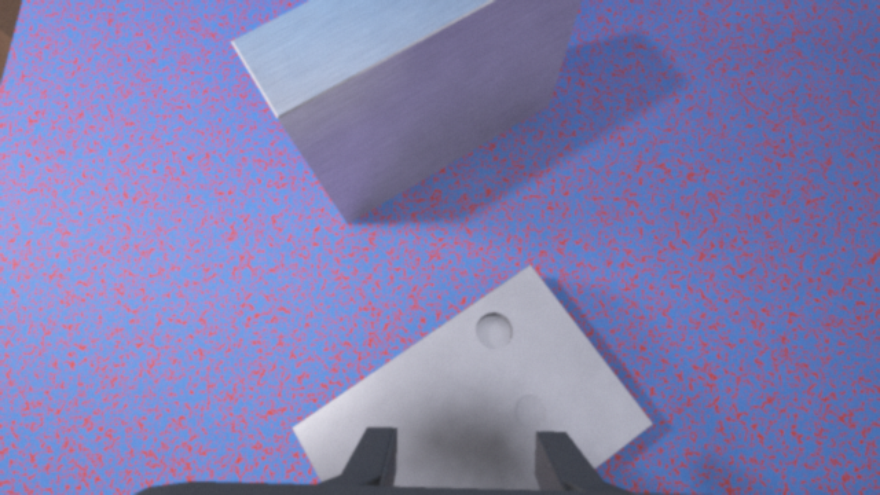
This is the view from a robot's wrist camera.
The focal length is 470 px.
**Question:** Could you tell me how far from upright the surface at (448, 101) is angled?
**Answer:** 0 degrees

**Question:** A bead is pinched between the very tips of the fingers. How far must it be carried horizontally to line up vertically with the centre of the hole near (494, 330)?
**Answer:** 2 inches

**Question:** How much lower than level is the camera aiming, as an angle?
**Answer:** 72 degrees

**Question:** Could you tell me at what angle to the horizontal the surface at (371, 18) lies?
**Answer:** 0 degrees

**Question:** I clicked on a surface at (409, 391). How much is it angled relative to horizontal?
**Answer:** 0 degrees

